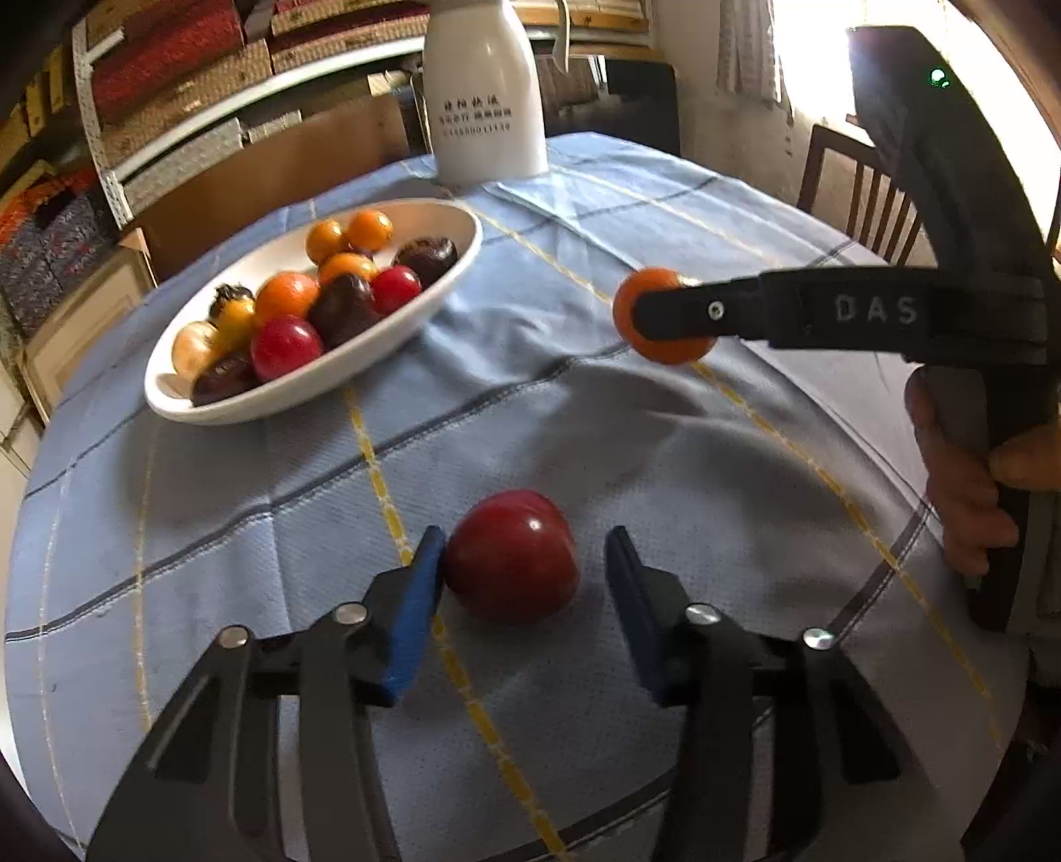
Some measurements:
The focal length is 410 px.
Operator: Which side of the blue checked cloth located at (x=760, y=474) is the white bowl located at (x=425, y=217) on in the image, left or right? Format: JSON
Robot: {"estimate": "left"}
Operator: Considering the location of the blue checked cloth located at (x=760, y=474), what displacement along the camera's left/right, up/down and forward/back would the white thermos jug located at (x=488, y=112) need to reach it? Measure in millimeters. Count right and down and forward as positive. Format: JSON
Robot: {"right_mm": 133, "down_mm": 363, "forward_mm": -193}
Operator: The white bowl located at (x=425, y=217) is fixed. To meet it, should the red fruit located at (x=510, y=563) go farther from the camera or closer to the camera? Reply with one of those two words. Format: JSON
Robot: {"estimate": "farther"}
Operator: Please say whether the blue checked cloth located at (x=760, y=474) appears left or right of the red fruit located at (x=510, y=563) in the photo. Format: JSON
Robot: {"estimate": "right"}
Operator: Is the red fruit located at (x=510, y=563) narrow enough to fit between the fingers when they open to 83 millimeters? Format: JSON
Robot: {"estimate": true}
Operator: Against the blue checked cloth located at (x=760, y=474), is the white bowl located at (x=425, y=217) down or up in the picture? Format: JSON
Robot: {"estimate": "up"}
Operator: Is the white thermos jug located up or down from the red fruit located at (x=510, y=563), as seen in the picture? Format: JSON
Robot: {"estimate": "up"}
